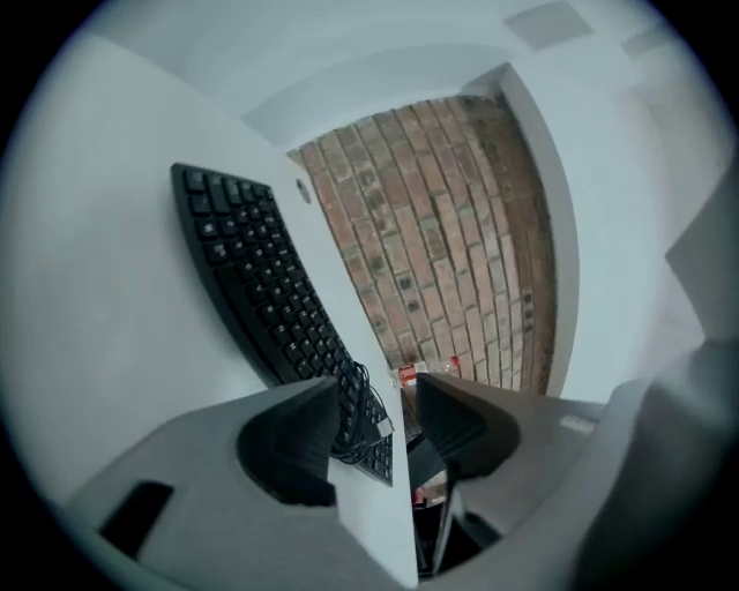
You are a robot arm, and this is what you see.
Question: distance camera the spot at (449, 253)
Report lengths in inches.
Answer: 21.5 inches

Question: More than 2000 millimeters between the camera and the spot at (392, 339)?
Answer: no

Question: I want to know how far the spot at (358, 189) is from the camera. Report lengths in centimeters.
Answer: 50.0 centimeters

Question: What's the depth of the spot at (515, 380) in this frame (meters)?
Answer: 0.708 meters

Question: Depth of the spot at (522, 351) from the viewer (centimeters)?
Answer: 65.5 centimeters

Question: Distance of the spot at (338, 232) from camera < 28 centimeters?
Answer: no

